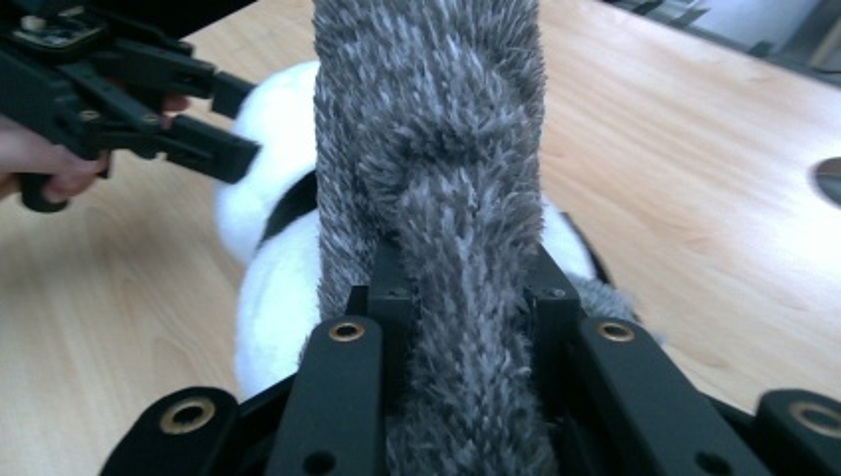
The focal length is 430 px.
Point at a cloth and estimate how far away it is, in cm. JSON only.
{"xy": [437, 127], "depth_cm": 8.1}
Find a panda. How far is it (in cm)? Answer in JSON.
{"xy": [272, 288], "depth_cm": 14.7}
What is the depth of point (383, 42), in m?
0.083
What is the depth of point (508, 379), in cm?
7.3
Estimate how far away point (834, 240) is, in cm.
25.1
